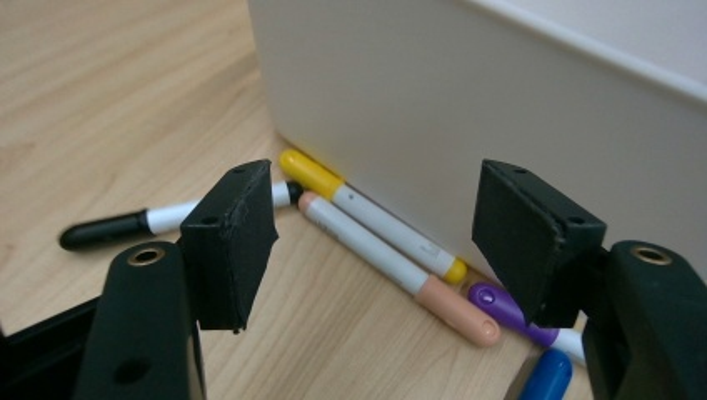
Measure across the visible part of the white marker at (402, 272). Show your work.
Actual size ≈ 13.4 cm
Opposite edges: (300, 197), (495, 340)
Size in the image = √((495 - 300)² + (340 - 197)²) = 242 px
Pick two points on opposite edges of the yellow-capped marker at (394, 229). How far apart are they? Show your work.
Actual size ≈ 13.3 cm
Opposite edges: (283, 155), (463, 276)
Size in the image = √((463 - 283)² + (276 - 155)²) = 217 px
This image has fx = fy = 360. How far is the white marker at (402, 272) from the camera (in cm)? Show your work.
Distance from the camera = focal length · actual size / size in the image = 360 · 13.4 / 242 = 19.9 cm
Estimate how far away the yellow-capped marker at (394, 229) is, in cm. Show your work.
Distance from the camera = focal length · actual size / size in the image = 360 · 13.3 / 217 = 22.1 cm
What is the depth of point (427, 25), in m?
0.12
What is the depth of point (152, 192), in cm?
23.0
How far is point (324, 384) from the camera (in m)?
0.18
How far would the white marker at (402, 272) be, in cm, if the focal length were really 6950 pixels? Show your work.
Distance from the camera = focal length · actual size / size in the image = 6950 · 13.4 / 242 = 384.8 cm
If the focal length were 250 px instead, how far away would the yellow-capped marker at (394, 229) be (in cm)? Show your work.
Distance from the camera = focal length · actual size / size in the image = 250 · 13.3 / 217 = 15.3 cm
